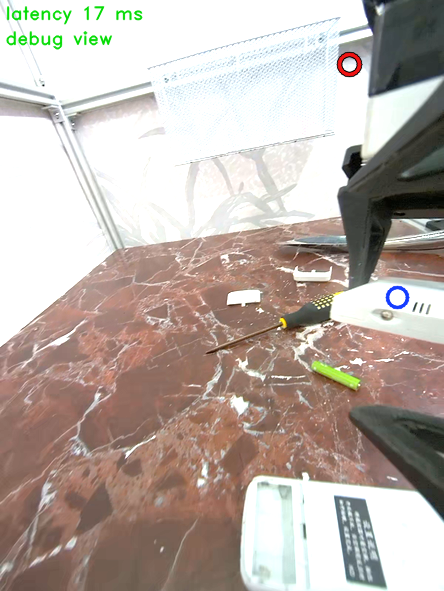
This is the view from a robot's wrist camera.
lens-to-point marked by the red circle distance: 57.4 cm
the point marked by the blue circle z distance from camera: 12.4 cm
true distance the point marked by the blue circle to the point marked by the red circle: 71.5 cm
